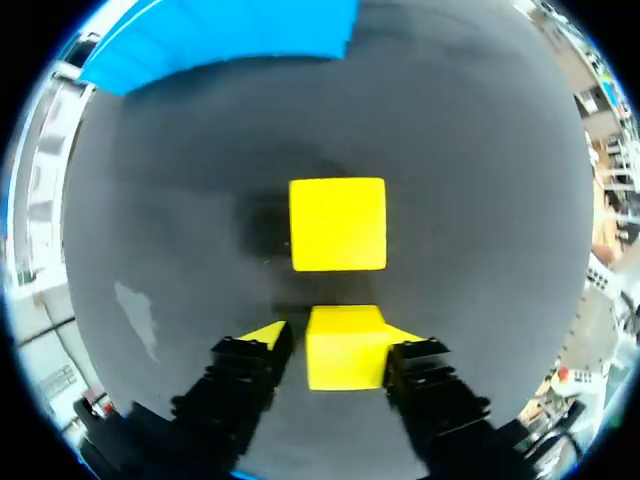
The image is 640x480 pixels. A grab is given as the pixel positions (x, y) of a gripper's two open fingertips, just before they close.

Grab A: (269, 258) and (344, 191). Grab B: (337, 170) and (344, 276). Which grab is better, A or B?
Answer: B

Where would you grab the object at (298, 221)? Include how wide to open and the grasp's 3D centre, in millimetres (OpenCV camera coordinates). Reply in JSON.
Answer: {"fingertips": [[278, 226], [398, 224]], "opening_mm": 53, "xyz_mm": [4, -8, 89]}

